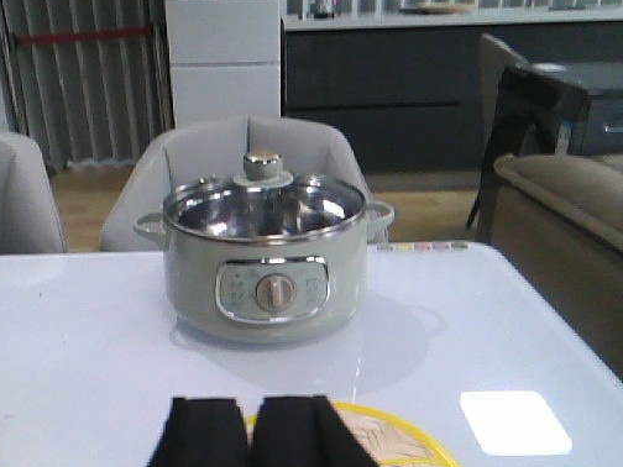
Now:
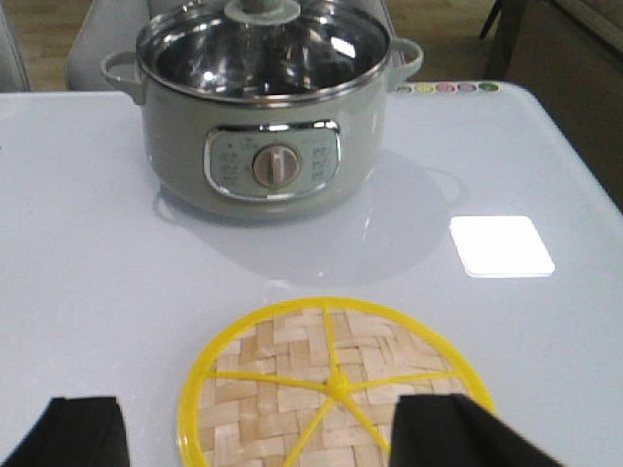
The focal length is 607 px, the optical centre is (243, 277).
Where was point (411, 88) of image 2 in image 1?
[392, 247]
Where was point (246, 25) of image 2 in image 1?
[250, 188]
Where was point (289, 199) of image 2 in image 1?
[288, 322]
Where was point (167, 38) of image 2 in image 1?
[188, 203]
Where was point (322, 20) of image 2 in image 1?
[310, 186]
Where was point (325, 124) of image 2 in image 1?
[315, 259]
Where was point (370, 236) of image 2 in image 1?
[360, 358]
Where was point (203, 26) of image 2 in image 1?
[217, 195]
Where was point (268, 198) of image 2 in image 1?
[270, 320]
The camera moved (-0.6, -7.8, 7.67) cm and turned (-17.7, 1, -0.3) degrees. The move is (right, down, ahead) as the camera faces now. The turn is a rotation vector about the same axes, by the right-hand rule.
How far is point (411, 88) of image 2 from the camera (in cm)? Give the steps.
Same point in image 1: (392, 247)
Lens distortion: small
Corrected for the turn = (392, 247) rotated by (17.7, -1, 0.3) degrees = (391, 51)
Shift in y = 51 − 88 = -37 px
Pixels from centre = 51 − 277 = -226 px
Depth = (focal length × move down − pixels from centre × move ahead) / shift = (607 × (-7.8) − (-226) × 7.67) / (-37) = (-4734.6 − (-1733.42)) / (-37) = -3001.18 / (-37) = 81.1 cm
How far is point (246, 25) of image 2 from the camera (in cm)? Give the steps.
Same point in image 1: (250, 188)
Lens distortion: small
Corrected for the turn = (250, 188) rotated by (17.7, -1, 0.3) degrees = (241, -20)
Shift in y = -20 − 25 = -45 px
Pixels from centre = -20 − 277 = -297 px
Depth = (focal length × move down − pixels from centre × move ahead) / shift = (607 × (-7.8) − (-297) × 7.67) / (-45) = (-4734.6 − (-2277.99)) / (-45) = -2456.61 / (-45) = 54.6 cm
